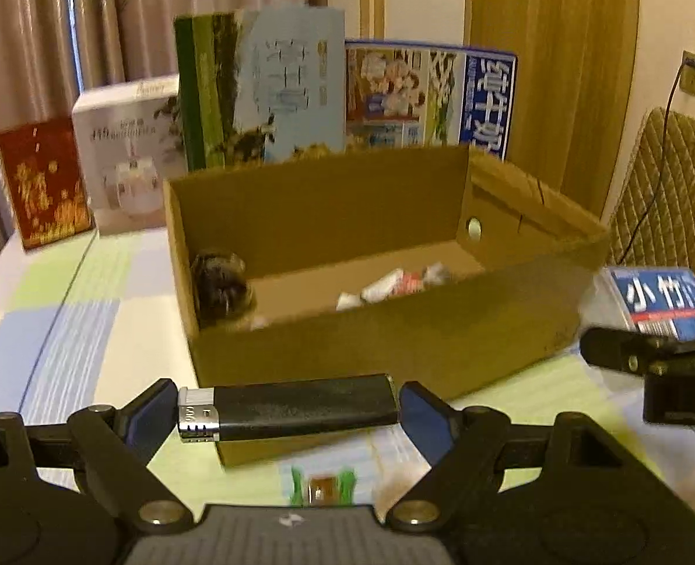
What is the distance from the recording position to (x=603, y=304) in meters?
0.181

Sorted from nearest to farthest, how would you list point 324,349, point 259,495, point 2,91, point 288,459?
point 324,349 < point 259,495 < point 288,459 < point 2,91

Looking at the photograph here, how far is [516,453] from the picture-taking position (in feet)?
0.290

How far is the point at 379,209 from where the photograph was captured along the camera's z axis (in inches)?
18.37

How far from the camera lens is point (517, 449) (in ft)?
0.290

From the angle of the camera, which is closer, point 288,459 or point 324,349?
point 324,349

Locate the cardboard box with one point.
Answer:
(359, 343)

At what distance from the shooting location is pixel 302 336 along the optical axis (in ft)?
0.734

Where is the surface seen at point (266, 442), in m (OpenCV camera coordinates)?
(-0.051, 0.105, 0.269)

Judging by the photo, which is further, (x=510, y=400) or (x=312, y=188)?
(x=312, y=188)

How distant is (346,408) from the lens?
139 mm

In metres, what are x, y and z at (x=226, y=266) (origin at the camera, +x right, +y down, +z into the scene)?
(-0.112, -0.015, 0.393)

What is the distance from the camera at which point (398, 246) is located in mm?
510

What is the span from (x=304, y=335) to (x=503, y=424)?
14.3cm

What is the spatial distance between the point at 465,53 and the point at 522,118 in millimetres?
263

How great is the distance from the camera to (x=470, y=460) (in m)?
0.078

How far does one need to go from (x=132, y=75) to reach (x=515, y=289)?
137.3 cm

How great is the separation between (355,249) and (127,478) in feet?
1.413
